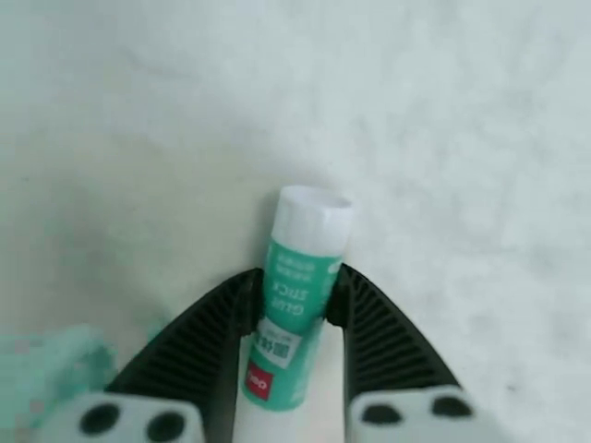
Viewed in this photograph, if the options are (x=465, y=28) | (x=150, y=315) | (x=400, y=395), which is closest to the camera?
(x=400, y=395)

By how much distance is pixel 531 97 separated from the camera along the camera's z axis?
0.421 feet

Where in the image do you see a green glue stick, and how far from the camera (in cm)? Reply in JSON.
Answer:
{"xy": [295, 305], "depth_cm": 13.4}

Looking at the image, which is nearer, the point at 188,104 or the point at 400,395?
the point at 400,395

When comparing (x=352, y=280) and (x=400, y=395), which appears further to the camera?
(x=352, y=280)

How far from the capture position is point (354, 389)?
0.286ft

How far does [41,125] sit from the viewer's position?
13.6cm

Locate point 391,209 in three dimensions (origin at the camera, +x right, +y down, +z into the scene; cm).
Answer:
(3.0, -0.4, 14.2)

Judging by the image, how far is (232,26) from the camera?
0.406 feet

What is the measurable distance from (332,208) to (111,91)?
0.079 meters

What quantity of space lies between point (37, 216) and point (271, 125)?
89 mm

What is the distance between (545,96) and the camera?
0.128 m

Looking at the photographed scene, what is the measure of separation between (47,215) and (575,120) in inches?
6.97

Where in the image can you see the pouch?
(46,365)

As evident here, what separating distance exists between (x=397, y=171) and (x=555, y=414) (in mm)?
116

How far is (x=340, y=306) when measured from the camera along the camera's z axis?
0.437ft

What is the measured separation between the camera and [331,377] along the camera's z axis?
6.33 inches

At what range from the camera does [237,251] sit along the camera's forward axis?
0.146m

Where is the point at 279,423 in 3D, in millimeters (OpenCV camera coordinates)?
(-10, 80, 165)
